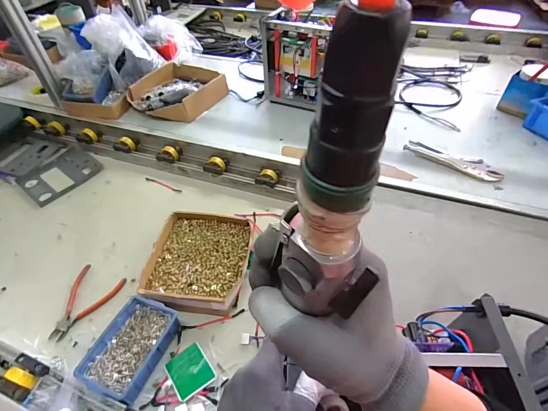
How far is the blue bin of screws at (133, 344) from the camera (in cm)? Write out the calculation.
Edges: (158, 301), (98, 394)
True size parallel to the image plane ≈ 18.8 cm
Apparent size = √((158 − 98)² + (394 − 301)²) = 111 px
Focal length ≈ 310 px
Depth = focal length × true size / apparent size = 310 × 18.8 / 111 = 52.5 cm
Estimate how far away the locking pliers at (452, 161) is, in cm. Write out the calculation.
Edges: (407, 143), (503, 178)
True size parallel to the image plane ≈ 24.4 cm
Apparent size = √((503 − 407)² + (178 − 143)²) = 102 px
Depth = focal length × true size / apparent size = 310 × 24.4 / 102 = 74.2 cm
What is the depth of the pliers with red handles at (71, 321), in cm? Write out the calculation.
Edges: (48, 339), (126, 278)
True size parallel to the image plane ≈ 19.5 cm
Apparent size = √((126 − 48)² + (339 − 278)²) = 99 px
Depth = focal length × true size / apparent size = 310 × 19.5 / 99 = 61.1 cm
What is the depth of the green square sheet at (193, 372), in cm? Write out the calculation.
Edges: (172, 385), (208, 359)
True size parallel to the image plane ≈ 7.3 cm
Apparent size = √((208 − 172)² + (385 − 359)²) = 44 px
Depth = focal length × true size / apparent size = 310 × 7.3 / 44 = 51.4 cm
